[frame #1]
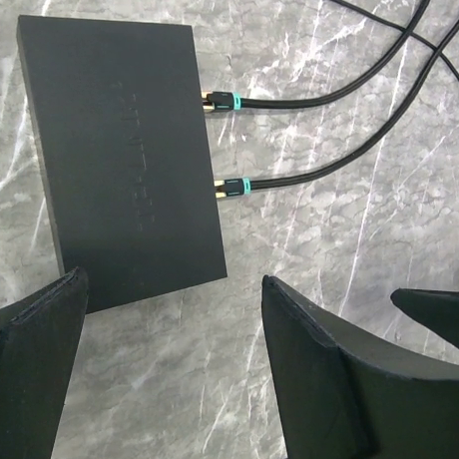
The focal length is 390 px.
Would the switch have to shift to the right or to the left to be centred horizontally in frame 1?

right

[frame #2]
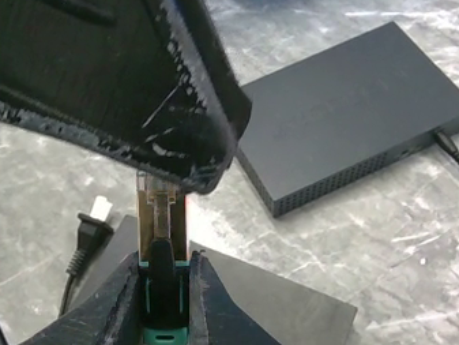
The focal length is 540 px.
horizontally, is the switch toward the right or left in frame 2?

right

